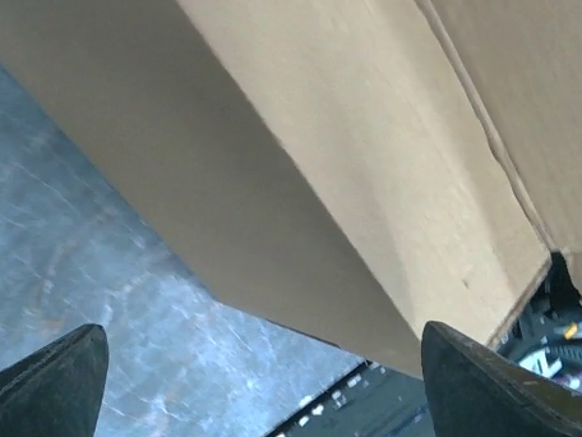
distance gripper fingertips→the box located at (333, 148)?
Measured from the fingertips, the box located at (333, 148) is 52mm away.
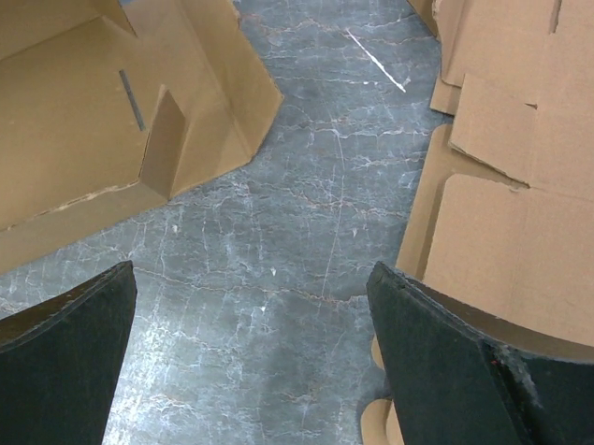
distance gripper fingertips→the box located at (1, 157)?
Measured from the fingertips, the box located at (1, 157) is 255mm away.
